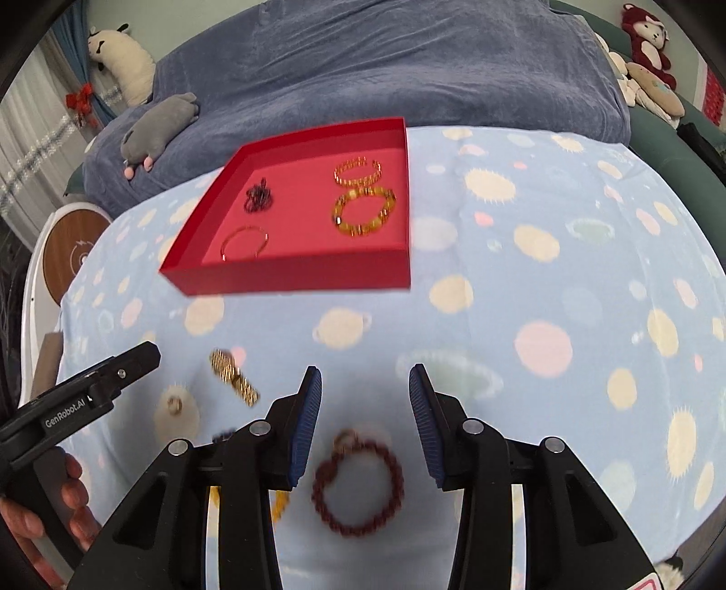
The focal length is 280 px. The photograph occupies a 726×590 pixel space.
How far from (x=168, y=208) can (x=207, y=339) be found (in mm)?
349

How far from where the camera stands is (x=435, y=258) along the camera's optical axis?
234 mm

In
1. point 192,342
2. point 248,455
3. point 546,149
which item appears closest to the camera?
point 248,455

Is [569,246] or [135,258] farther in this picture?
[135,258]

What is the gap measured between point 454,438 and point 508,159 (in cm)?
36.4

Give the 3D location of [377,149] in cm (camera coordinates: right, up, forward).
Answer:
(1.8, 21.4, 34.5)

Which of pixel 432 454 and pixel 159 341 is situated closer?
pixel 432 454

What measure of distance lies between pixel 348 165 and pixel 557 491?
0.374 m

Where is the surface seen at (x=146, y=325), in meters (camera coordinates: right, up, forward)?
(-0.257, -0.023, 0.260)

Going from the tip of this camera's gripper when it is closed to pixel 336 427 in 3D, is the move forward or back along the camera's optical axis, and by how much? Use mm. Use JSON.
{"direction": "forward", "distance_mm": 46}

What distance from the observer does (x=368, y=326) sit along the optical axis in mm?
211

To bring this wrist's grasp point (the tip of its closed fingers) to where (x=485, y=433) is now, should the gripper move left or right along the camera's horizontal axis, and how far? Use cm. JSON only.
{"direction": "right", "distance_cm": 3.5}

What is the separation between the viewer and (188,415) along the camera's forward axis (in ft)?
0.639

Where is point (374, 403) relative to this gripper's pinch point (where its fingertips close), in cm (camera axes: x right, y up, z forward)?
(0.5, -2.8, 5.1)

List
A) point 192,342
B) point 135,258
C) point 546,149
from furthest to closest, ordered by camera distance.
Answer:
point 135,258, point 546,149, point 192,342

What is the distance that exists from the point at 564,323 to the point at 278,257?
0.226 m

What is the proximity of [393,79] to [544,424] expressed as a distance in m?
0.949

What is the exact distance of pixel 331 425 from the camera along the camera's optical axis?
0.176m

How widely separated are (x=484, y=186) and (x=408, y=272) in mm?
167

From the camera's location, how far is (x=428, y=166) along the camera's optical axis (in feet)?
1.020

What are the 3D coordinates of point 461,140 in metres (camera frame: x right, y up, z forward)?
(0.140, 0.238, 0.337)

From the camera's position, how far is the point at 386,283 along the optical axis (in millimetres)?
217

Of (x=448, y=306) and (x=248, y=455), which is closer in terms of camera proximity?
(x=248, y=455)

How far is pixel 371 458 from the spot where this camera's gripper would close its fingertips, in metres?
0.068

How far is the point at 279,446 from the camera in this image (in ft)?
0.233

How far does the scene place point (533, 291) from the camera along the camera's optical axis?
0.657ft

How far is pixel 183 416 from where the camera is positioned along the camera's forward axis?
0.639 feet
